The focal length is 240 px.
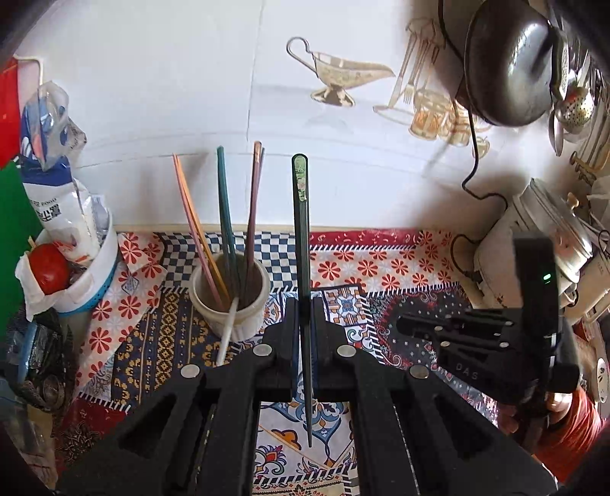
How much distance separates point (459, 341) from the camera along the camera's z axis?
0.138 meters

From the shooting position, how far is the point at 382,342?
0.327 meters

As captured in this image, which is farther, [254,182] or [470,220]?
[470,220]

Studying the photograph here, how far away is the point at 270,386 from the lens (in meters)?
0.066

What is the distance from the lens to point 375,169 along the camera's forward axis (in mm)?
333

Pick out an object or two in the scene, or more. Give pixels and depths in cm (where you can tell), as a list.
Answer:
- dark green chopstick (301, 237): 13.1 cm
- white ribbed cup (229, 301)
- rice cooker (499, 261): 36.9 cm
- dark pan (507, 65)

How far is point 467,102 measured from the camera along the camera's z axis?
23.9 centimetres

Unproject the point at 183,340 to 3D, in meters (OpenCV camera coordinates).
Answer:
(-0.170, 0.132, 0.275)

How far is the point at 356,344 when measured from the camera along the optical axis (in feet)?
1.051

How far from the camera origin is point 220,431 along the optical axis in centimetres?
4.2

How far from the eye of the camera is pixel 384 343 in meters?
0.325

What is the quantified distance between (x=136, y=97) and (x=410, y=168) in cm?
41.1

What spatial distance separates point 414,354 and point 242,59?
0.471 metres

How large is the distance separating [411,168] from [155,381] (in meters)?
0.491

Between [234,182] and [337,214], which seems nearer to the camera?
[234,182]

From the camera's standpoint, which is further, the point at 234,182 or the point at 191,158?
the point at 234,182

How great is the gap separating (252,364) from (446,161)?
40.9 centimetres

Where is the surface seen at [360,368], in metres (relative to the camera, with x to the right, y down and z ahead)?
(0.018, 0.041, 0.069)
